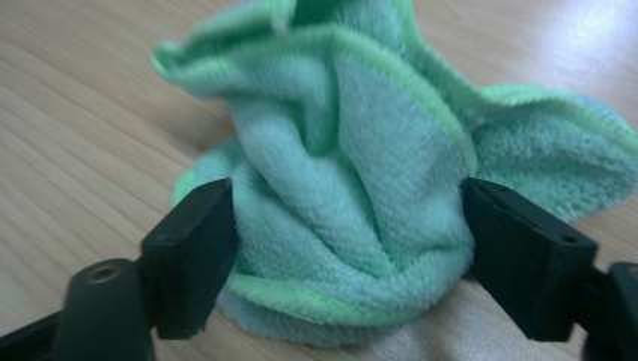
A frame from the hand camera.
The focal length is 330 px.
Input: depth from camera for the surface at (449, 121)
A. 0.151 meters B. 0.086 meters
Output: B.
Input: Camera-wise, the surface at (109, 53) or the surface at (277, 161), which is closer?
A. the surface at (109, 53) B. the surface at (277, 161)
Output: B.
Input: I'd like the distance from the camera to the surface at (312, 254).
A. 0.150 meters B. 0.084 meters C. 0.047 meters D. 0.027 meters
Output: B.
Input: How long would a straight line from the surface at (277, 161) to the surface at (620, 247) be?
A. 0.034 meters B. 0.125 meters C. 0.239 meters D. 0.065 meters
Output: B.
